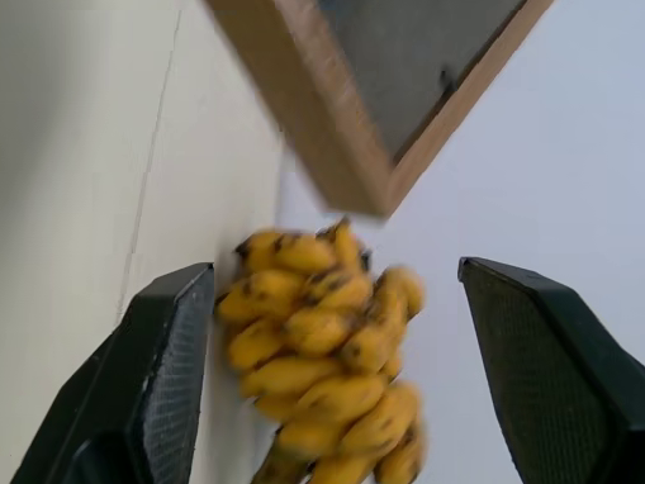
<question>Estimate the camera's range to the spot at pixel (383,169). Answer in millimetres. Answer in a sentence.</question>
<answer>Looking through the camera, the spot at pixel (383,169) is about 135 mm away.</answer>
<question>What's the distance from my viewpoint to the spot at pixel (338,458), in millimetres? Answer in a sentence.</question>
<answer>The camera is separated from the spot at pixel (338,458) by 396 mm.</answer>
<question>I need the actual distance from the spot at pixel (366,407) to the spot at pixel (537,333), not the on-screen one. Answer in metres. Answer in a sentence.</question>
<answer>The Euclidean distance from the spot at pixel (366,407) to the spot at pixel (537,333) measures 0.332 m.</answer>
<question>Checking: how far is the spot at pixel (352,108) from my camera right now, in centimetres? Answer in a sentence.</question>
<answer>The distance between the lens and the spot at pixel (352,108) is 12.4 cm.</answer>
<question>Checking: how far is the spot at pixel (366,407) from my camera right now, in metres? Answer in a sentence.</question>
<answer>From where the picture was taken, the spot at pixel (366,407) is about 0.388 m away.</answer>
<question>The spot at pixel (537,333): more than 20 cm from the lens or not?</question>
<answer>no</answer>
